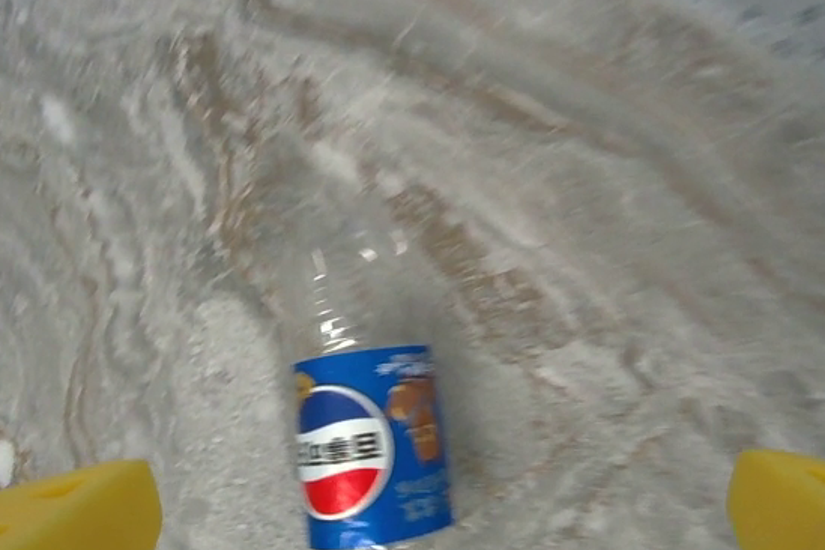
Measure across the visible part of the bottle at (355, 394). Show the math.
True size ≈ 5.8 cm
Opposite edges: (296, 401), (432, 386)
Size in pixels = sqrt((432 - 296)^2 + (401 - 386)^2) = 137 px
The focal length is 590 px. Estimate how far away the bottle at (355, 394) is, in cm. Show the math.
Depth = focal length * true size / size in pixels = 590 * 5.8 / 137 = 25.0 cm
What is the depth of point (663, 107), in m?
0.350
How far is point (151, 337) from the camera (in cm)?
29.5
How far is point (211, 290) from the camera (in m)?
0.303
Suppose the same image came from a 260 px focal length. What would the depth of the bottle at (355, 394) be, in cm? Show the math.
Depth = focal length * true size / size in pixels = 260 * 5.8 / 137 = 11.0 cm
